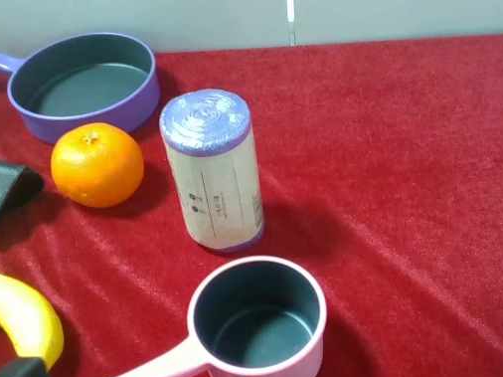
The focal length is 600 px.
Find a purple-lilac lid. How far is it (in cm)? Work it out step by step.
Position in the image: (205, 123)
Edge pixels: (161, 134), (248, 112)
Apparent span = sqrt((248 - 161)^2 + (134 - 112)^2) = 90 px
Physical span: about 6.0 cm
Depth = focal length * physical span / apparent span = 600 * 6.0 / 90 = 40.0 cm
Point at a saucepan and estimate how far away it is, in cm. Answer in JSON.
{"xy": [85, 79], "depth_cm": 64.1}
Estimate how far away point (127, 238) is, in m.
0.492
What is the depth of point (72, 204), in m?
0.522
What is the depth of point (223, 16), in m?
0.647
